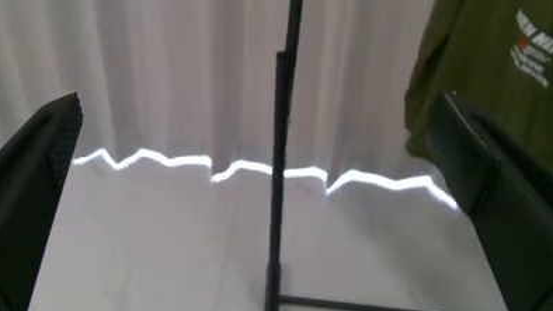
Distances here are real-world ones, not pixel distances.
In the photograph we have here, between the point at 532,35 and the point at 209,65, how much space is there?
98.1 cm

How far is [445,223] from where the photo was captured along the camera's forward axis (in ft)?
5.148

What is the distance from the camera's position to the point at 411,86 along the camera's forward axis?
39.42 inches

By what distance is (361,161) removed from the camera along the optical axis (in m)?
1.719

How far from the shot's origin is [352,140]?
1.667 metres

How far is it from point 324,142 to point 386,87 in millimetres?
288

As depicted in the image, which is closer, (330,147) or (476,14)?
(476,14)

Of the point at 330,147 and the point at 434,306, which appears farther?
the point at 330,147

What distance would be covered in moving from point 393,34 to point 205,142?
74.9 centimetres

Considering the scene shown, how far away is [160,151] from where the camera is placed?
68.93 inches

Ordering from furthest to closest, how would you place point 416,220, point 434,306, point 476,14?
point 416,220, point 434,306, point 476,14

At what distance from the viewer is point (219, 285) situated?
1287mm

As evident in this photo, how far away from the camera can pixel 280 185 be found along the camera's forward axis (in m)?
0.936

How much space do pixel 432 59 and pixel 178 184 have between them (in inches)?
38.58

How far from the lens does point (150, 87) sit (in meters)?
1.594

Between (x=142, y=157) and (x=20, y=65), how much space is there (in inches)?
22.04

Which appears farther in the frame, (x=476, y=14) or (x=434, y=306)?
(x=434, y=306)

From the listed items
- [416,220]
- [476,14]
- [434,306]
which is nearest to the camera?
[476,14]

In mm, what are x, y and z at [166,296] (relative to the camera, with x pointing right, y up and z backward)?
(-302, -383, -1238)

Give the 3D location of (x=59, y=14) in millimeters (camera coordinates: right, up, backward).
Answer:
(-721, 469, -1403)

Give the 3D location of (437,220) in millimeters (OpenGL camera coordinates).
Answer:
(512, -208, -1570)

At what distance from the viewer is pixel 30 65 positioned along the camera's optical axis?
1.510 metres

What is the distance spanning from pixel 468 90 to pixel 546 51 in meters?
0.170
